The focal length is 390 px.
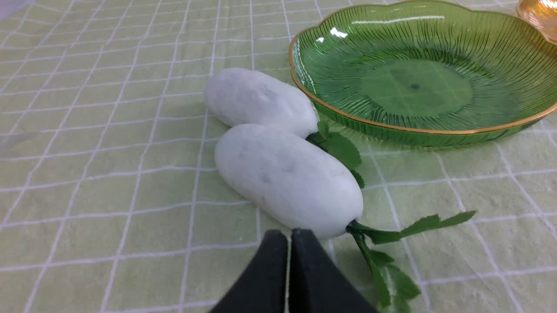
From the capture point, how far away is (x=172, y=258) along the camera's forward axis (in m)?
0.258

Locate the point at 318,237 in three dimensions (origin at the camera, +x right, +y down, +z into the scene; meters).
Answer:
(0.025, 0.049, 0.251)

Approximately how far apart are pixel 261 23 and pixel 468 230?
0.386 metres

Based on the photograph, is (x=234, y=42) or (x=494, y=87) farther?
(x=234, y=42)

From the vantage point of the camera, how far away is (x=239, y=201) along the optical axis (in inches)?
11.44

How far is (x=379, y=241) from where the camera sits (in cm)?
24.8

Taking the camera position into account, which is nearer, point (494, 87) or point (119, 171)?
point (119, 171)

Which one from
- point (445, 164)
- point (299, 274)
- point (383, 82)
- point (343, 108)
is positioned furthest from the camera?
point (383, 82)

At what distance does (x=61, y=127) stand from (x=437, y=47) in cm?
39.8

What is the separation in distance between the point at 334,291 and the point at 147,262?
20.4 centimetres

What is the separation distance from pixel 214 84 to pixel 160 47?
0.192m

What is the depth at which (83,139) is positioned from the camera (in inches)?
14.31

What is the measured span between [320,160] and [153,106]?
218 millimetres

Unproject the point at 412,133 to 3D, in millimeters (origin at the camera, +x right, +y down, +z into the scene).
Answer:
(94, -20, 281)

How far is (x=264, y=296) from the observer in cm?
7.9

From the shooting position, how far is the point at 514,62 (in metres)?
0.380

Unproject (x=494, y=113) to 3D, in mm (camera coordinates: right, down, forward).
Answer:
(187, -42, 343)

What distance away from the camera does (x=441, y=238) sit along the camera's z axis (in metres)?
0.255

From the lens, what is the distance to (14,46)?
53.1cm

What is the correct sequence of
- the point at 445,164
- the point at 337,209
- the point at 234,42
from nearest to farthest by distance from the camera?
the point at 337,209 < the point at 445,164 < the point at 234,42

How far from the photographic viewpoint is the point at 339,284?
84 millimetres

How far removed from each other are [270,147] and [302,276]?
0.583ft

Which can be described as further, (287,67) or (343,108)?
(287,67)
